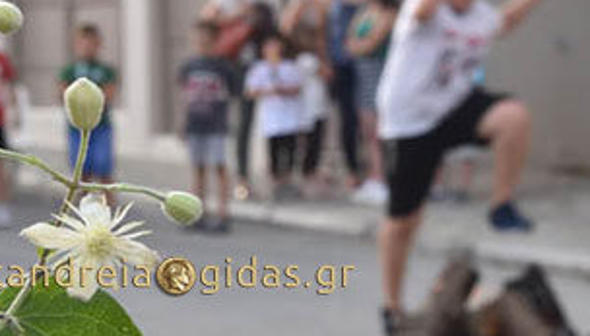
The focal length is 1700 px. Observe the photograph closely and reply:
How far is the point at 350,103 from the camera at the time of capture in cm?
1302

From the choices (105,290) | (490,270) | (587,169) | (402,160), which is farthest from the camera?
(587,169)

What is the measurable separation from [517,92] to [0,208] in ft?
16.4

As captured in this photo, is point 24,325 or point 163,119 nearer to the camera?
point 24,325

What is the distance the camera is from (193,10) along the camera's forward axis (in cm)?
1582

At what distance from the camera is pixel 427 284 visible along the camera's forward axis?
967 cm

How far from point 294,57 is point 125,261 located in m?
11.6

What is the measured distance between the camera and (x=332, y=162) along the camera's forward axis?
13.9m

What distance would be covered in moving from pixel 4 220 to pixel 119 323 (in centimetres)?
1065

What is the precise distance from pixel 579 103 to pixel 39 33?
19.3 ft

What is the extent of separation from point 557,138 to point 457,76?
7862 millimetres

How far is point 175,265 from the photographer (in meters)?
1.41

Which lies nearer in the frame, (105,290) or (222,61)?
(105,290)

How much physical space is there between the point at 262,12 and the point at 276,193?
135cm

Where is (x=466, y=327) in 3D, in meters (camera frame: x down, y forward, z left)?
(0.65, 7.07, -0.70)

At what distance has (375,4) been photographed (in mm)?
9262

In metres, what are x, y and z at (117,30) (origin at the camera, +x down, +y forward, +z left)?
(-1.36, 16.72, 1.75)

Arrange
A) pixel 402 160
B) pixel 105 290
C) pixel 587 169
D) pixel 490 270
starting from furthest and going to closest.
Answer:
pixel 587 169 > pixel 490 270 > pixel 402 160 > pixel 105 290

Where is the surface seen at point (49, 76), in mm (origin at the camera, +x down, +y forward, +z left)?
(-953, 17590, 2550)

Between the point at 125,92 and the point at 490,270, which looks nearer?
the point at 490,270

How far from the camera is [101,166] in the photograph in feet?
37.7

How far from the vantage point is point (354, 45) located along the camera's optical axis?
8.76m

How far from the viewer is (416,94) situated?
6893 millimetres
